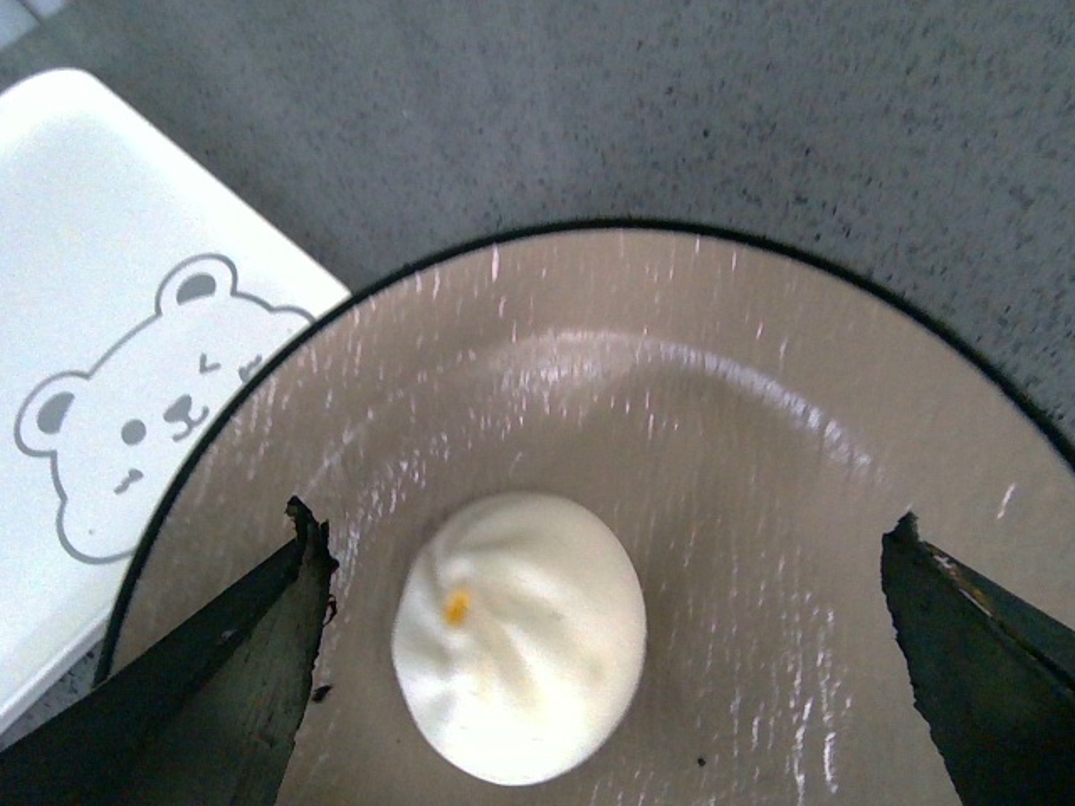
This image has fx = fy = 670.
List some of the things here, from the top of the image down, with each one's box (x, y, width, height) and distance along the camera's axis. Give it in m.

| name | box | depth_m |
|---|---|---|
| white bear tray | [0, 71, 346, 659] | 0.268 |
| brown plate | [109, 228, 966, 576] | 0.164 |

